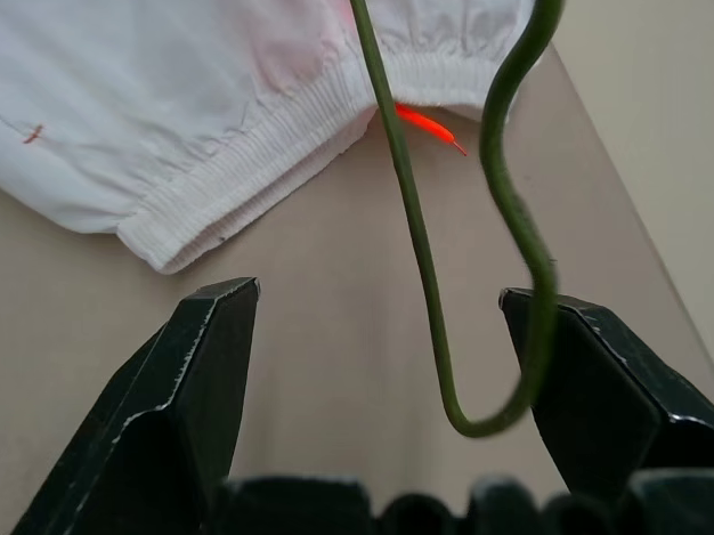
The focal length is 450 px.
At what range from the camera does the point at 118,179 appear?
180 millimetres

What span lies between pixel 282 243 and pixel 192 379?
0.509ft

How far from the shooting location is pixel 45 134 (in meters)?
0.176

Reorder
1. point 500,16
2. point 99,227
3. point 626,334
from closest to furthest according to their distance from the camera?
point 626,334 → point 99,227 → point 500,16

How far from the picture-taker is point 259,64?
0.727 feet

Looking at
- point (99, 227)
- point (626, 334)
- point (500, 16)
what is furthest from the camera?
point (500, 16)

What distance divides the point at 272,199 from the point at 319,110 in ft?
0.158

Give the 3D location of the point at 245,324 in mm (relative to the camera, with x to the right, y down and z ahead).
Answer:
(-23, 12, 92)

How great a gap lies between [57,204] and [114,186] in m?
0.021

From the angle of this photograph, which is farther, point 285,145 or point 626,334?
point 285,145

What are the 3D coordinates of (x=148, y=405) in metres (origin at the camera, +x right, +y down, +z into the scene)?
(-0.027, 0.018, 0.057)

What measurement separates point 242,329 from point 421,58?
0.599 feet

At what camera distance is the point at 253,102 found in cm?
21.7

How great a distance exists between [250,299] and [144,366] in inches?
1.38

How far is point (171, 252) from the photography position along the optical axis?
6.94 inches

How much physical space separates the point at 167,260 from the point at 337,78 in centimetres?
11.6

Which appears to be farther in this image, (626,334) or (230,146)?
(230,146)

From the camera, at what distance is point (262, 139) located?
212 millimetres

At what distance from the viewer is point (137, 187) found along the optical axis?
7.16 inches

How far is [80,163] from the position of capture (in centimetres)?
17.7

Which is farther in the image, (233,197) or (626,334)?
(233,197)

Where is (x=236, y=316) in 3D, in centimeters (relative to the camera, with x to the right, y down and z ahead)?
(-2.2, 0.9, 8.4)

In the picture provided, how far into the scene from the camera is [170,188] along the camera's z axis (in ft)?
0.614
